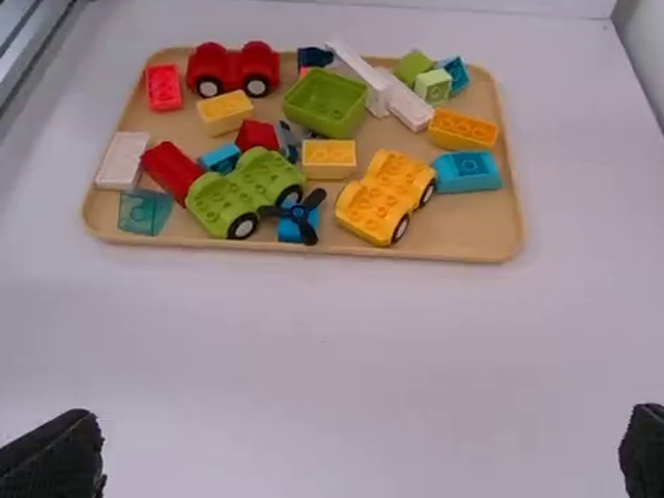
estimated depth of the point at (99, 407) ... 38.6 centimeters
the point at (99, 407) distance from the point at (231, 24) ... 47.2 centimeters
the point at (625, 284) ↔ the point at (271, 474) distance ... 32.2 centimeters
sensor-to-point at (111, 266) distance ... 45.4 centimeters
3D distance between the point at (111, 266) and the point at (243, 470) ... 20.0 centimeters
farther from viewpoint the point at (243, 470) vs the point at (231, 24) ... the point at (231, 24)
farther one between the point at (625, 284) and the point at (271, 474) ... the point at (625, 284)
